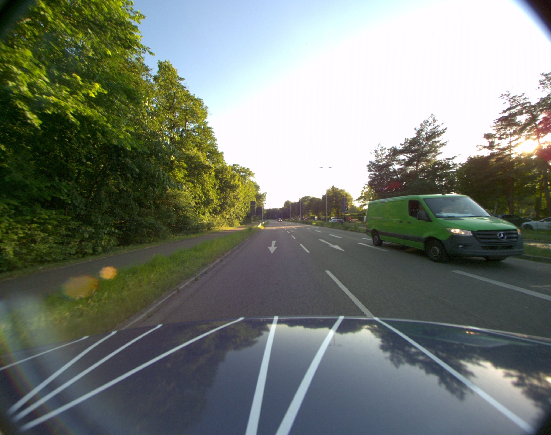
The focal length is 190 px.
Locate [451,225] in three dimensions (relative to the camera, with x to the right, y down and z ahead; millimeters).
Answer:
(5708, 172, 6315)

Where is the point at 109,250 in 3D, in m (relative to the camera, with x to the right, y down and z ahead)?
(-7.21, 1.31, 8.34)

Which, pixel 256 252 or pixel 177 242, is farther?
pixel 177 242

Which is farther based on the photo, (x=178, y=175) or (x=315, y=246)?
(x=178, y=175)

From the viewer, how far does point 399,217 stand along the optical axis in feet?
26.8

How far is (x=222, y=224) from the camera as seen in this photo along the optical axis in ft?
92.6

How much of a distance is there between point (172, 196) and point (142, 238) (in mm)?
4141

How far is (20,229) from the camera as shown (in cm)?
576

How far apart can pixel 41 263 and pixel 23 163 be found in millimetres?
3040

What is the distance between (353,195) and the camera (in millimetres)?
71695

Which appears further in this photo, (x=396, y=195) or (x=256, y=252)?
(x=396, y=195)

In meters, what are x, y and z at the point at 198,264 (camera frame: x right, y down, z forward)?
(-2.64, 1.52, 6.51)

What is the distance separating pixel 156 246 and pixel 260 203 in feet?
222

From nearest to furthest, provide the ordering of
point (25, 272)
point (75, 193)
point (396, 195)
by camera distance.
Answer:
point (25, 272)
point (75, 193)
point (396, 195)

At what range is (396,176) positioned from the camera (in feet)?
93.1

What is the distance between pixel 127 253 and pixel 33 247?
2822 mm

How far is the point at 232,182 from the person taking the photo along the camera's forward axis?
27.4m

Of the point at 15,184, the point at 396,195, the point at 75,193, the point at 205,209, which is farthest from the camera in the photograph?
the point at 396,195

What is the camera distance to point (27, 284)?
4.76m

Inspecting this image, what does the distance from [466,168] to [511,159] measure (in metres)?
7.46

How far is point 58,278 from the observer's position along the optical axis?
5.22m

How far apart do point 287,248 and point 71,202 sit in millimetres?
9002

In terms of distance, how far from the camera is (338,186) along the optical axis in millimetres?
70684
